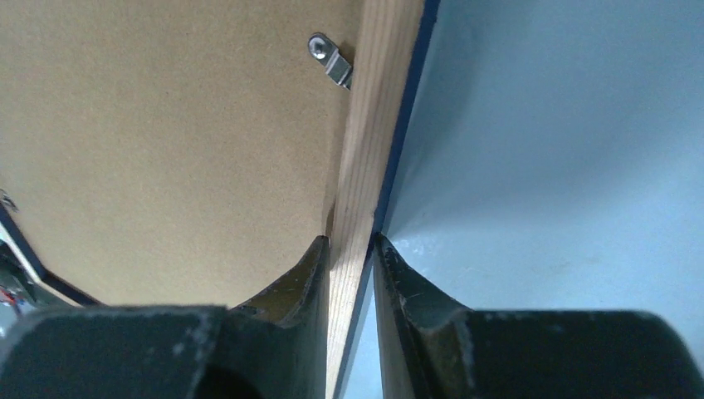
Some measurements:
1. Point (x=559, y=267) from point (x=573, y=155), distance? Use m. Number only.
0.045
2. Point (x=176, y=216) from point (x=36, y=41), distance? Use m. Number only.
0.108
3. Point (x=340, y=26) from point (x=686, y=199), distance? Use m. Number only.
0.110
4. Point (x=340, y=26) — depth? Use m. Number only.
0.108
5. What's the camera depth reading for point (x=573, y=155)? Use m. Number only.
0.103
6. What's the camera's distance to point (x=378, y=273)? Use m. Number only.
0.100
7. Given point (x=559, y=267) and point (x=176, y=216), return the one farther from the camera.
point (x=176, y=216)
